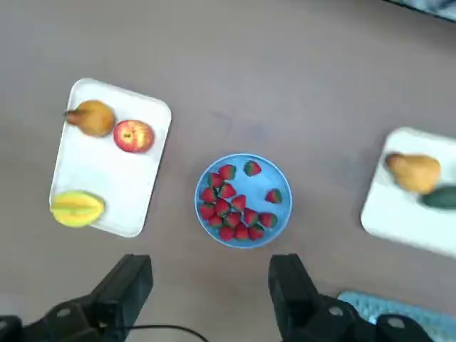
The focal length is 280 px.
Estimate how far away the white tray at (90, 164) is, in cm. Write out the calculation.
Real size ≈ 22.3 cm
Edges: (60, 145), (157, 170)
Size in pixels = √((157 − 60)² + (170 − 145)²) = 100 px
Depth = focal length × real size / size in pixels = 280 × 22.3 / 100 = 62.4 cm
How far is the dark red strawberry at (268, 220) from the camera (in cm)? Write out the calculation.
Real size ≈ 3.6 cm
Edges: (259, 220), (277, 220)
Size in pixels = 277 − 259 = 18 px
Depth = focal length × real size / size in pixels = 280 × 3.6 / 18 = 56.0 cm
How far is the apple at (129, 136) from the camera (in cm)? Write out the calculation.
Real size ≈ 7.6 cm
Edges: (114, 136), (154, 136)
Size in pixels = 154 − 114 = 40 px
Depth = focal length × real size / size in pixels = 280 × 7.6 / 40 = 53.2 cm
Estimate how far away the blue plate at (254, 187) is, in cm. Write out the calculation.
Real size ≈ 19.8 cm
Edges: (194, 200), (291, 200)
Size in pixels = 291 − 194 = 97 px
Depth = focal length × real size / size in pixels = 280 × 19.8 / 97 = 57.2 cm
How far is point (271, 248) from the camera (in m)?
0.59
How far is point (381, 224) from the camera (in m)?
0.57
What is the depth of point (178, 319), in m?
0.64
